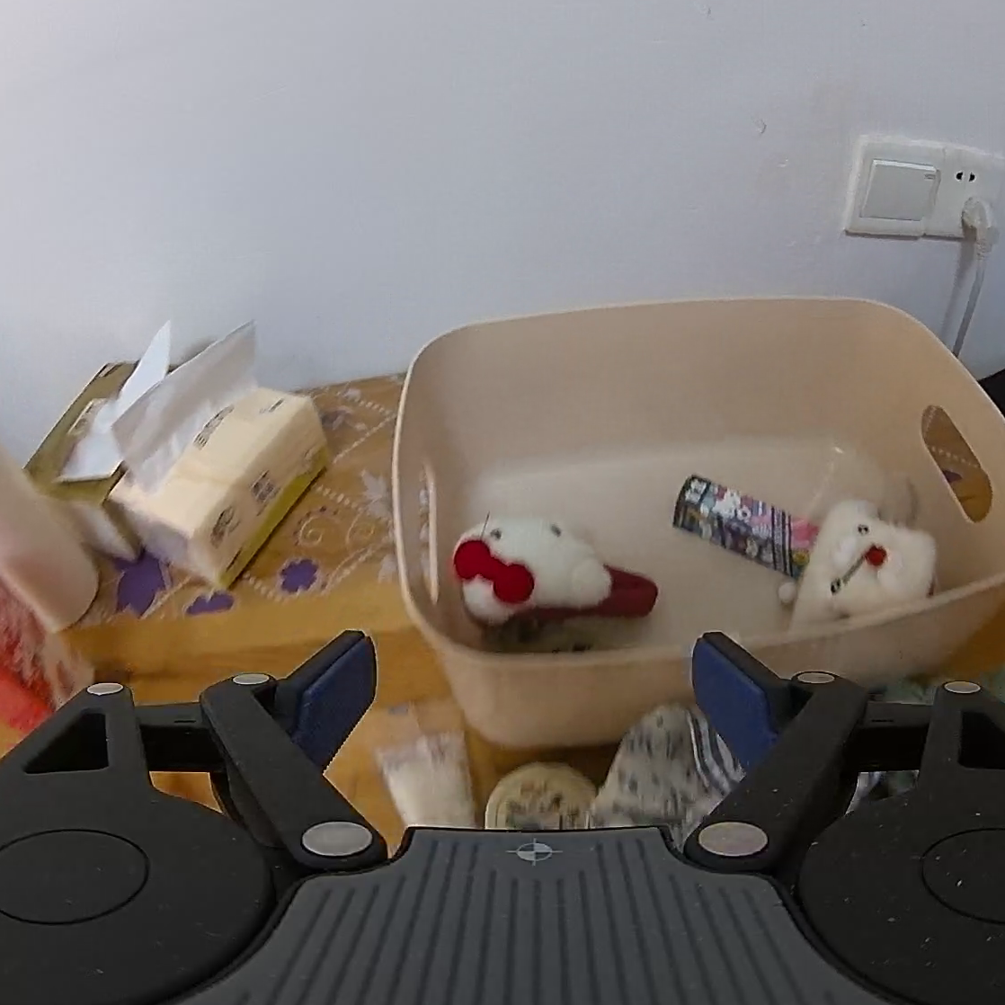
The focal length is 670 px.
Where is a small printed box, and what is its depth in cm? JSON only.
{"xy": [745, 520], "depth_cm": 36.6}
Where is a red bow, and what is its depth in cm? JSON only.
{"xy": [512, 582], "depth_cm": 28.9}
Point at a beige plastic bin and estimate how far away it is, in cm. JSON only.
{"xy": [627, 692], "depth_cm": 23.9}
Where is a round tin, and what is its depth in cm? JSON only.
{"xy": [540, 799], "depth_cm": 27.5}
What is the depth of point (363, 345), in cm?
49.0
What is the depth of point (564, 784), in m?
0.28
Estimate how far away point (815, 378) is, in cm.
39.1
